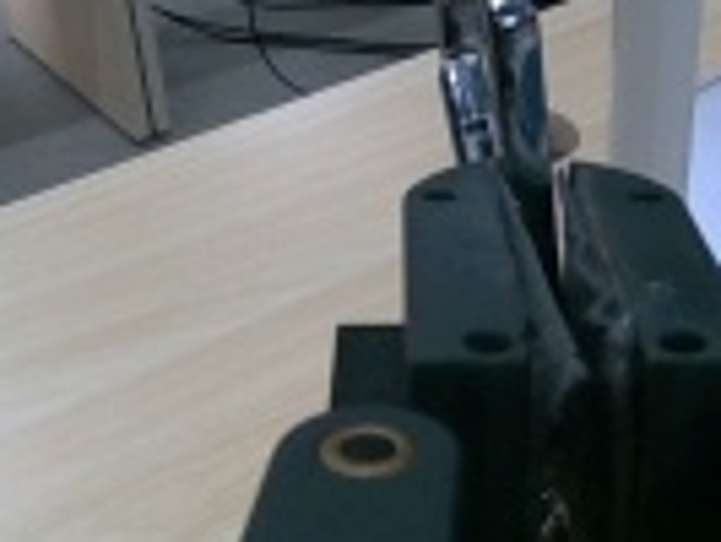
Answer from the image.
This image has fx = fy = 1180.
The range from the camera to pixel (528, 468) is 8.2 centimetres.
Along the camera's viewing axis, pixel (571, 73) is 49.3 centimetres out.
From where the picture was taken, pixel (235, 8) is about 229.0 centimetres away.
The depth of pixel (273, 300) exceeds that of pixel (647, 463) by 29.9 centimetres.
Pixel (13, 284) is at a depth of 39.6 centimetres.
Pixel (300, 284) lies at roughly 38.4 centimetres from the camera.
